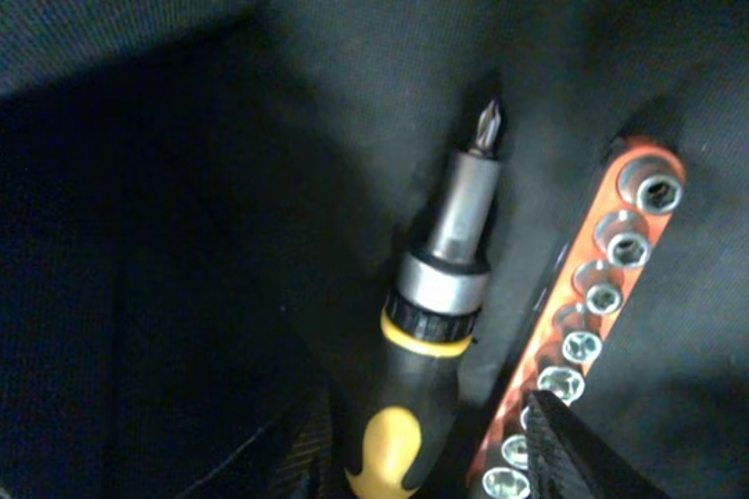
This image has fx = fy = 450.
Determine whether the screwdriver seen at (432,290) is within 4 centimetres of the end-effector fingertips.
Yes.
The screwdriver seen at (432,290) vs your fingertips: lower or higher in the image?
Higher.
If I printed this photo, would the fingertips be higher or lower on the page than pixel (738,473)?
Higher.
